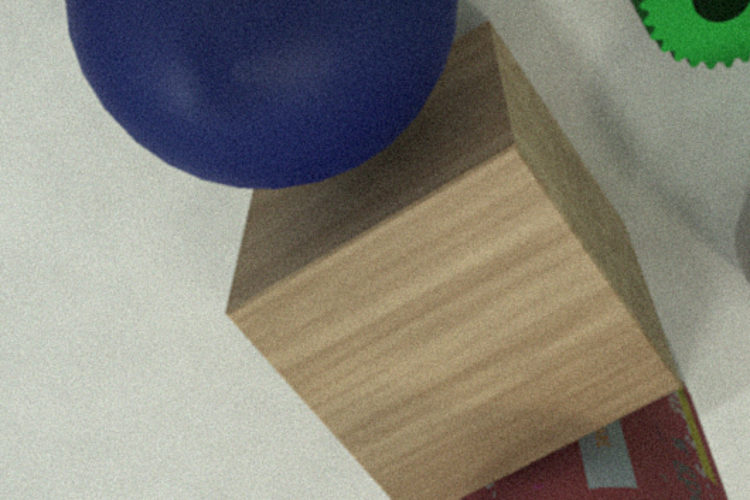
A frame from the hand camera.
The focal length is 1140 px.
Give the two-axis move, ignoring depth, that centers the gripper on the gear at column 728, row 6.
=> Right by 5.5 cm, up by 2.5 cm.
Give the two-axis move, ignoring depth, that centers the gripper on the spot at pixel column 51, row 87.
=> Left by 6.5 cm, up by 0.7 cm.
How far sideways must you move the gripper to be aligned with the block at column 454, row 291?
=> Right by 0.7 cm.
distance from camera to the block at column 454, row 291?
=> 16.9 cm.
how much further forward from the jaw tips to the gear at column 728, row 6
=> 8.3 cm.
